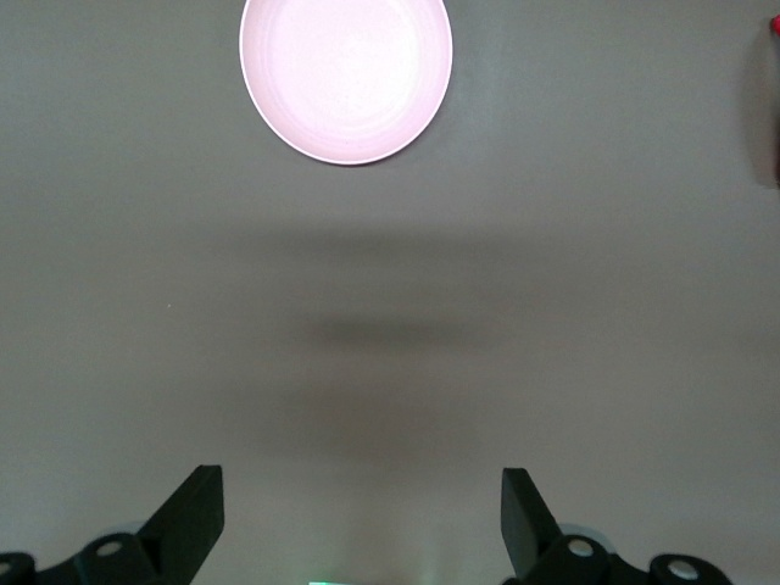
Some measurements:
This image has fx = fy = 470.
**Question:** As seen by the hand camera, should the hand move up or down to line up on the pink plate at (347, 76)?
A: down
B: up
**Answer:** B: up

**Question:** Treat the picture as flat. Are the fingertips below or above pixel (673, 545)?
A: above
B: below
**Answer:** A: above

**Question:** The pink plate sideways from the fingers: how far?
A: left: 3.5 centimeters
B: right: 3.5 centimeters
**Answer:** A: left: 3.5 centimeters

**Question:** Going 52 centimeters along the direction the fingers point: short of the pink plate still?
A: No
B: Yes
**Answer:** A: No

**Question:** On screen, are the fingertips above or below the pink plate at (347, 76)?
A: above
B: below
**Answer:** B: below

